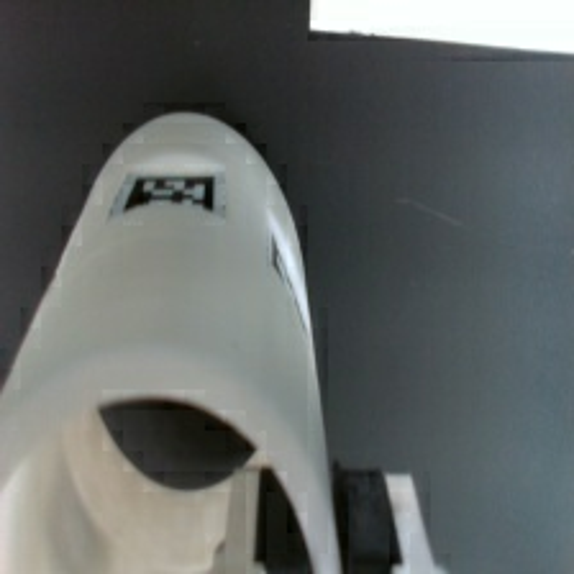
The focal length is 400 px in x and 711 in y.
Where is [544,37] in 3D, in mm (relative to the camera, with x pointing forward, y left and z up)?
(152, -95, 52)

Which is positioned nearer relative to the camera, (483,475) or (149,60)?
(149,60)

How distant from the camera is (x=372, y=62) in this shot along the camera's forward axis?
0.154m

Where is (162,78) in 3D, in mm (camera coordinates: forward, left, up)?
(155, 49, 44)

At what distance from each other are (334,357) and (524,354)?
0.258ft

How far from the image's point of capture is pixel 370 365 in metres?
0.170

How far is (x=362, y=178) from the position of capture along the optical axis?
159 mm

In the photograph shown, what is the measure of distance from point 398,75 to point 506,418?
0.094 metres

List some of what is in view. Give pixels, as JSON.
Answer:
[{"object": "shade", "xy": [180, 308]}]

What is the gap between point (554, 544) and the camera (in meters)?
0.181

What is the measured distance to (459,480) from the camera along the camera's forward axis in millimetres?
177

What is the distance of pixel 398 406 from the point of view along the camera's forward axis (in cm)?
17.2

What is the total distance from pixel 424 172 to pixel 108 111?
0.123m

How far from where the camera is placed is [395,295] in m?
0.166

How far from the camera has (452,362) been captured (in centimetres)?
17.0

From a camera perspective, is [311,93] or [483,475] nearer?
[311,93]

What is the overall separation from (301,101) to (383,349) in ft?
0.218
